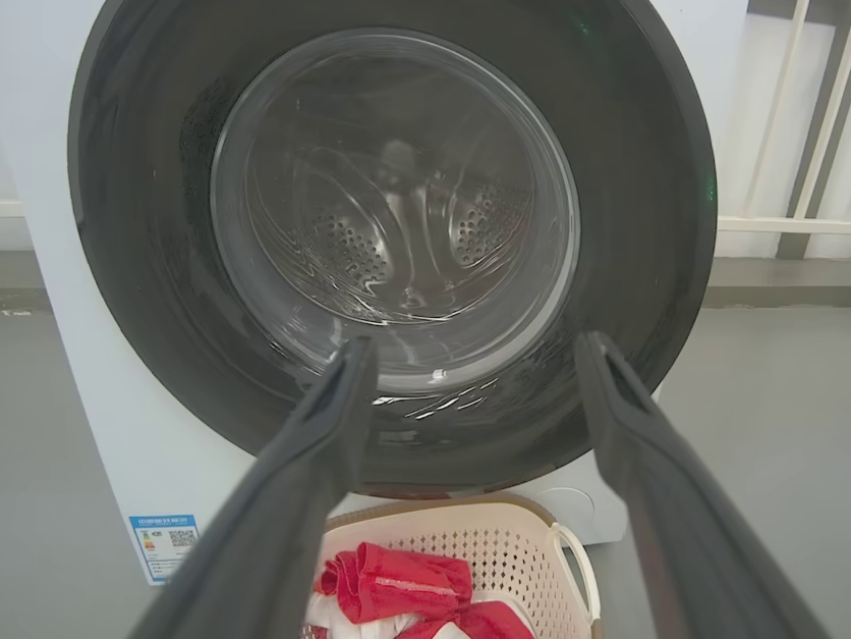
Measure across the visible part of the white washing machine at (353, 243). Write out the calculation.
Actual size: about 54.3 cm
Edges: (35, 243), (713, 243)
Size in pixels = 713 - 35 = 678 px
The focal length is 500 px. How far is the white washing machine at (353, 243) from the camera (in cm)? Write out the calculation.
Depth = focal length * actual size / size in pixels = 500 * 54.3 / 678 = 40.0 cm
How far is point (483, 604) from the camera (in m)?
0.593
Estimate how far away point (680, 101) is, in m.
0.325
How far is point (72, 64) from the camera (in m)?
0.354
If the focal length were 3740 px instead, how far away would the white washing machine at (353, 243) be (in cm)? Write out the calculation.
Depth = focal length * actual size / size in pixels = 3740 * 54.3 / 678 = 299.5 cm
